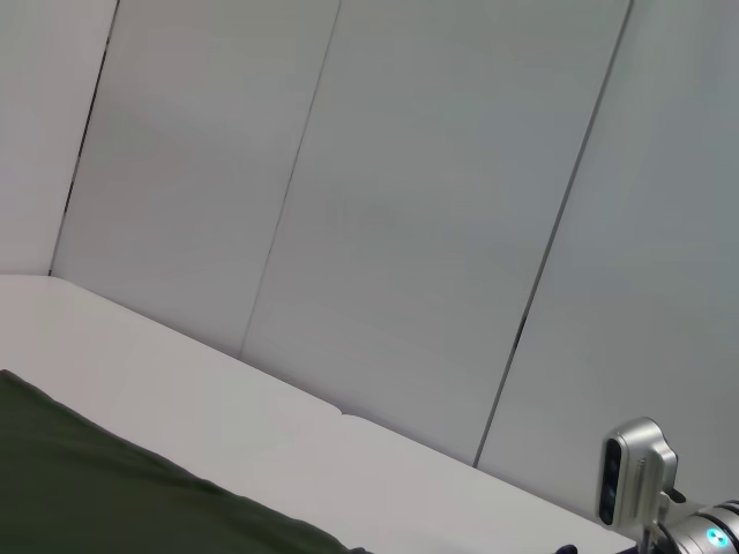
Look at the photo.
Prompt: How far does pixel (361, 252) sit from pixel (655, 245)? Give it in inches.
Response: 14.2 in

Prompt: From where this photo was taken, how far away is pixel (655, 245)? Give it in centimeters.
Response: 80.2 cm

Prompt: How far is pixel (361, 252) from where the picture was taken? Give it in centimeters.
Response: 94.3 cm

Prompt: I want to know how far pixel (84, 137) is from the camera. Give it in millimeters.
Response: 1099 mm

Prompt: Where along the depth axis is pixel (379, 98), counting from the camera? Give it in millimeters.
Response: 920 mm

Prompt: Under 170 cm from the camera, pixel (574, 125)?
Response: yes

